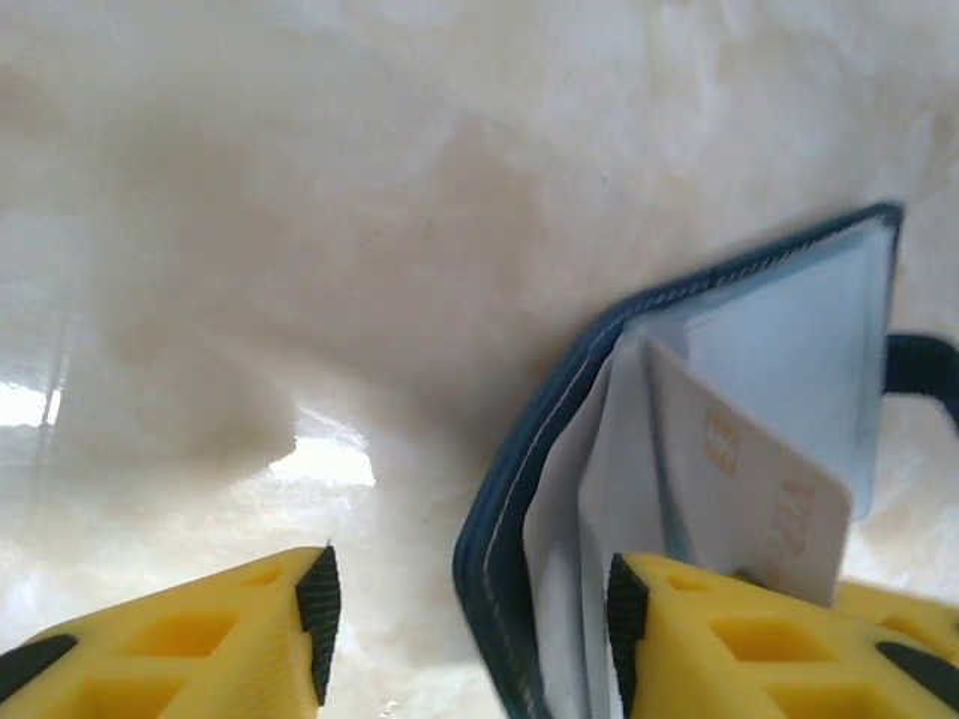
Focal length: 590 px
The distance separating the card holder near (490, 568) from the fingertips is 4 cm.
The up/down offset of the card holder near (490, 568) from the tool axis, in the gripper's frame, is 3 cm down.
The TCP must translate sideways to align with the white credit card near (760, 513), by 5 cm to the right.
